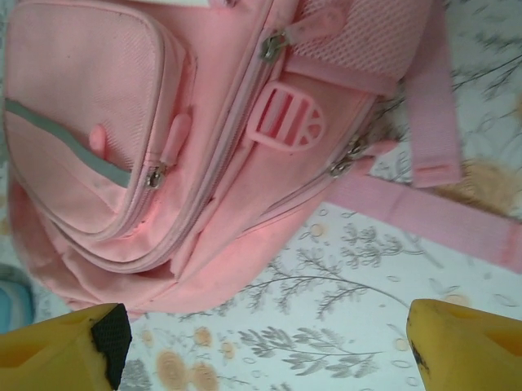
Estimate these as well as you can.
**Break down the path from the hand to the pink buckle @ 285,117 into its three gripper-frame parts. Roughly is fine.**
right 0.01m / up 0.04m / forward 0.10m

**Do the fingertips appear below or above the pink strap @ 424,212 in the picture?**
below

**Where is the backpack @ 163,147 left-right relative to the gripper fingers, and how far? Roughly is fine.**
left 0.06m

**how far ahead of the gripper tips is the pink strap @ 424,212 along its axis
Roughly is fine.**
0.10m

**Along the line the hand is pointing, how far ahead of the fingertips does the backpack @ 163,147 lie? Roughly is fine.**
0.10m

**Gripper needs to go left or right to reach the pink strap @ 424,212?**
right

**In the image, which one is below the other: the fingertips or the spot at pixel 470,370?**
the spot at pixel 470,370

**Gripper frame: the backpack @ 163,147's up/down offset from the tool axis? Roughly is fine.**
up 0.02m

